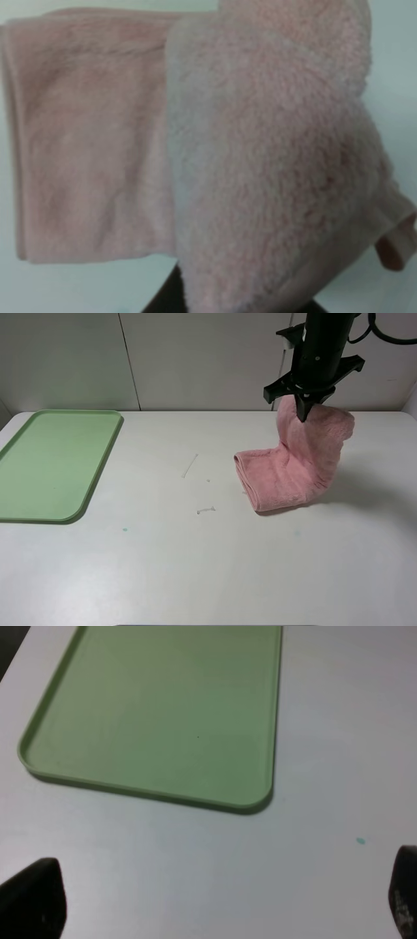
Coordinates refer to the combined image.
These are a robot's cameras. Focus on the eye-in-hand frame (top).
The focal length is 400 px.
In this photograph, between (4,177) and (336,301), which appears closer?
(4,177)

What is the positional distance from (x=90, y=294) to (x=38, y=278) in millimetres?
39

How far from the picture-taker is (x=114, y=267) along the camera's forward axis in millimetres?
298

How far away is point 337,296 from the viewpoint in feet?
1.14

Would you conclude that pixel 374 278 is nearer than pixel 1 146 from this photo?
No

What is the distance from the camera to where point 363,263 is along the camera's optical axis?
343mm

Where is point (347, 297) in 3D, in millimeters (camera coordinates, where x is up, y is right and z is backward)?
(-122, 120, -349)

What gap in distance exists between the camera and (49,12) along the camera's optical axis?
25.2 centimetres

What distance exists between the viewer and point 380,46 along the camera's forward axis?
30.0 cm

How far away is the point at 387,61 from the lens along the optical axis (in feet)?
1.00

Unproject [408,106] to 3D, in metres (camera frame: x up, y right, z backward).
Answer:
(0.040, 0.156, -0.316)

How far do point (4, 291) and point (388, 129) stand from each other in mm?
315

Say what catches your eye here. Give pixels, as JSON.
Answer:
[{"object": "fluffy towel", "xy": [261, 162]}]

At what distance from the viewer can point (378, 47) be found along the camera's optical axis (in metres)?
0.30

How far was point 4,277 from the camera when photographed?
28.7 centimetres

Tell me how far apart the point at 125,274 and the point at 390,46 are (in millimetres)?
263

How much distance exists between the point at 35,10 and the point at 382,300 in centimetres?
35.9
